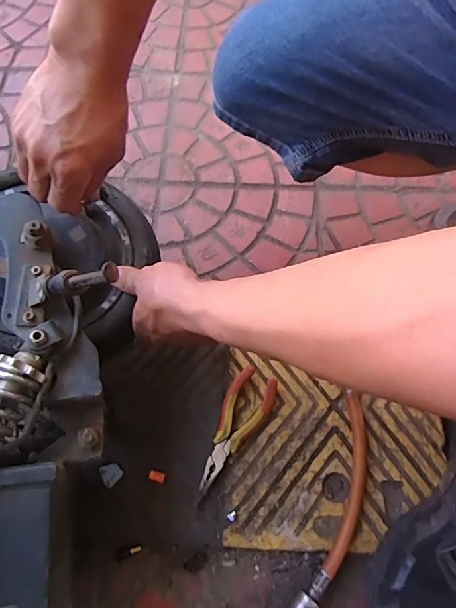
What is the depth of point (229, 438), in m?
0.47
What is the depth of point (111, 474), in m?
0.47
